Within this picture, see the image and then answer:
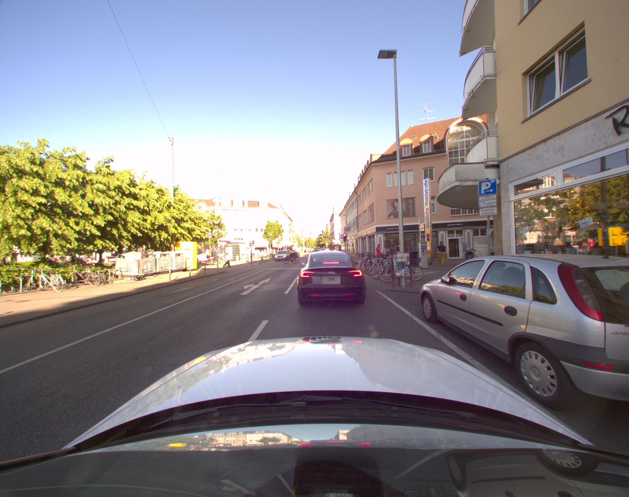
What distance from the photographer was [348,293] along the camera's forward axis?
19.1ft

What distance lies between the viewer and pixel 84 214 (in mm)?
11895

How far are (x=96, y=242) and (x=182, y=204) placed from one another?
797 centimetres

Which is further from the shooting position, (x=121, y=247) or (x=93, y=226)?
(x=121, y=247)

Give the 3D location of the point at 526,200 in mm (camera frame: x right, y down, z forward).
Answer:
(7161, -1577, 8132)

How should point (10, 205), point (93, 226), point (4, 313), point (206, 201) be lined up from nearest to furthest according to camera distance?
point (4, 313) < point (10, 205) < point (93, 226) < point (206, 201)

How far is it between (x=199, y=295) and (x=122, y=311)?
2.35m

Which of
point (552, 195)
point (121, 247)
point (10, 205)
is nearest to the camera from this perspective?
point (552, 195)

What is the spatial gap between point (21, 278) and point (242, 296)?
1016cm

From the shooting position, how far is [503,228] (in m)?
8.48

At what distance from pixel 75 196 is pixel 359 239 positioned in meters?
33.3

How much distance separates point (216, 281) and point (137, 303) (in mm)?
5203

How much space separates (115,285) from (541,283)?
15.6 metres

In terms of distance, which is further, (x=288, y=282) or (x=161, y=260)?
(x=161, y=260)

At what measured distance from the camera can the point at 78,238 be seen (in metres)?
12.0

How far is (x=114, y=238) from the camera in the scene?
563 inches

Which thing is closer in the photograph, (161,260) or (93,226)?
(93,226)

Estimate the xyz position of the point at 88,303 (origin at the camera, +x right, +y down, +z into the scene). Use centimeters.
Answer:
(-781, 190, 797)

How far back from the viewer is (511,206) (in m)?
8.19

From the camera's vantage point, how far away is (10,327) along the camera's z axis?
222 inches

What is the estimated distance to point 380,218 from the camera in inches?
1070

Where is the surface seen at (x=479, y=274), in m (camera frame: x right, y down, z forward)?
(2.25, 0.37, 3.31)

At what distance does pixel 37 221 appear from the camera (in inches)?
415
